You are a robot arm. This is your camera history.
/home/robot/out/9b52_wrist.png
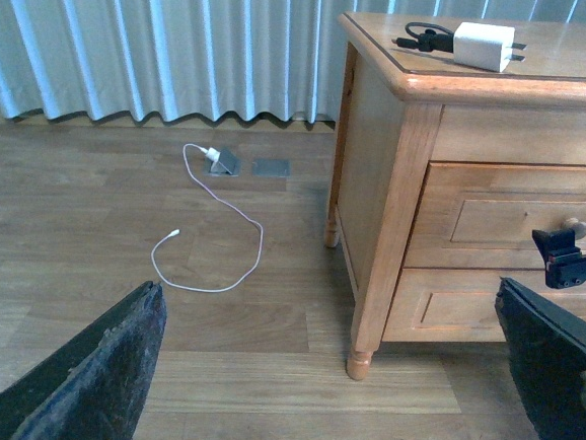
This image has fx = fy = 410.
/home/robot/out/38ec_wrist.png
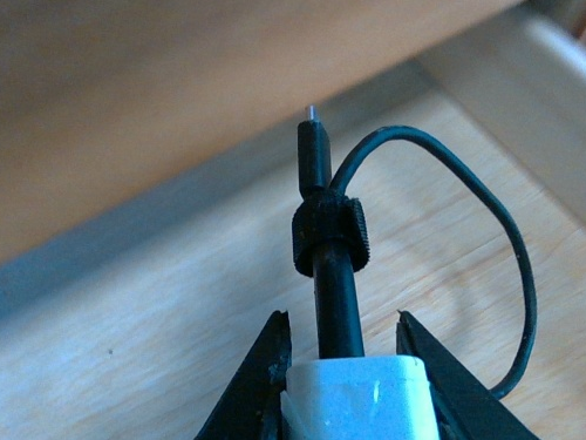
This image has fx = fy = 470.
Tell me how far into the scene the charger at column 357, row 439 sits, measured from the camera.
Around 2.6 in
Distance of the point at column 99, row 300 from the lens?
Around 10.1 in
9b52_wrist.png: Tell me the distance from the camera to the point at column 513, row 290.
Around 3.8 in
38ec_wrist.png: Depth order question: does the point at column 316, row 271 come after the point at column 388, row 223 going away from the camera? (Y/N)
N
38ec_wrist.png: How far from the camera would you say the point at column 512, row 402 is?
Around 9.0 in
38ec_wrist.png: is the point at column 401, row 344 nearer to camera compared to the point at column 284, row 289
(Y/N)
Y
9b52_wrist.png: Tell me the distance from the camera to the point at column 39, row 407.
Around 2.4 in
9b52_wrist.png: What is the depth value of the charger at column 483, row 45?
Around 14.5 in
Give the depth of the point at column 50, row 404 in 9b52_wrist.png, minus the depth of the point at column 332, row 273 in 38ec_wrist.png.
-1.4 in
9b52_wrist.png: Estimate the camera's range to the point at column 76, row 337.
Around 2.9 in
